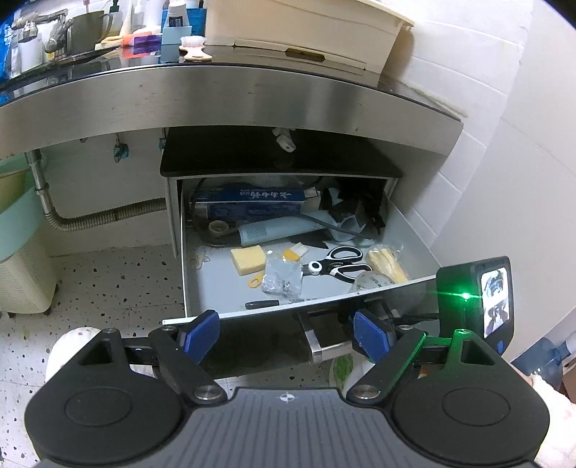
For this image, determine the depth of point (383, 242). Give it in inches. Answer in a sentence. From where the picture was taken, point (383, 242) is about 21.4 in away.
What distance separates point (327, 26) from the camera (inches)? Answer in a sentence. The depth of point (327, 26) is 13.9 in.
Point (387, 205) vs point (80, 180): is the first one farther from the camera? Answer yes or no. no
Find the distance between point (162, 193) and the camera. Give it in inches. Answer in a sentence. The estimated depth of point (162, 193) from the camera is 31.9 in.
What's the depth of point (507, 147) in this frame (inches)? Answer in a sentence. Looking through the camera, point (507, 147) is about 11.1 in away.
